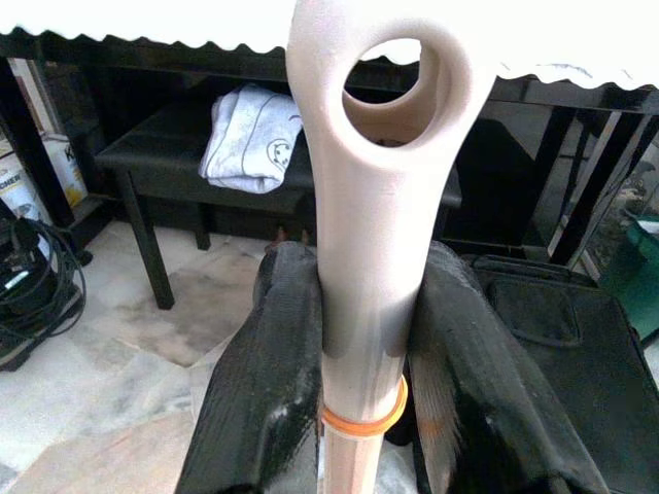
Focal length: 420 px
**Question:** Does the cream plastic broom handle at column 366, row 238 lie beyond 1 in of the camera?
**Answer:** yes

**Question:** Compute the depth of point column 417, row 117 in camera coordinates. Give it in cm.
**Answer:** It's about 7.2 cm away.

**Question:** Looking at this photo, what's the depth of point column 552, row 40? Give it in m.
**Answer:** Close to 0.628 m.

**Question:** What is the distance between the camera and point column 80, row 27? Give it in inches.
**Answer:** The depth is 28.4 in.

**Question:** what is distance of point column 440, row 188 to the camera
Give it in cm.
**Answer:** The camera is 6.7 cm from point column 440, row 188.

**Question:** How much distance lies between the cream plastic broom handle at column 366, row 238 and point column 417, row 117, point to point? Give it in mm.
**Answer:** Around 23 mm.

